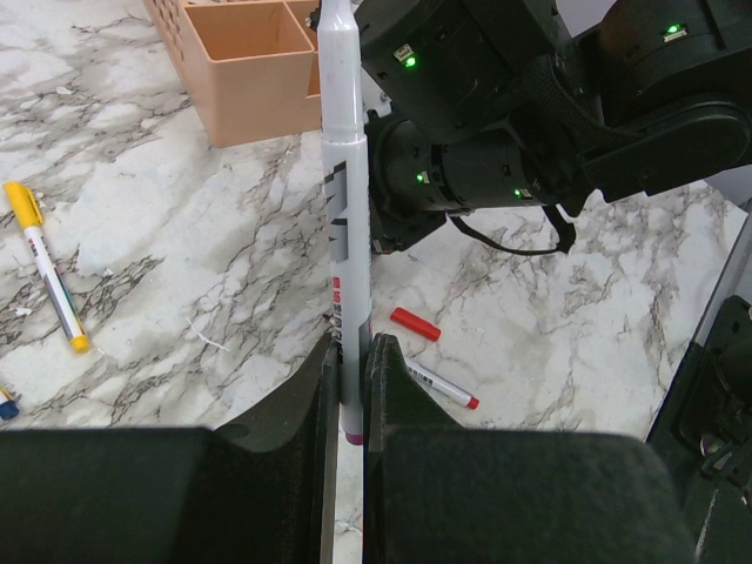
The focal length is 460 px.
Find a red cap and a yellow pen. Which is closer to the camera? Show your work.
Red cap: pixel (414, 326), depth ~ 36.4 cm
Yellow pen: pixel (47, 276), depth ~ 30.5 cm
Depths: 30.5 < 36.4
Closer: yellow pen
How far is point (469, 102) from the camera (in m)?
0.189
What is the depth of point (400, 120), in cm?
27.8
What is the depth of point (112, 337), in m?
0.307
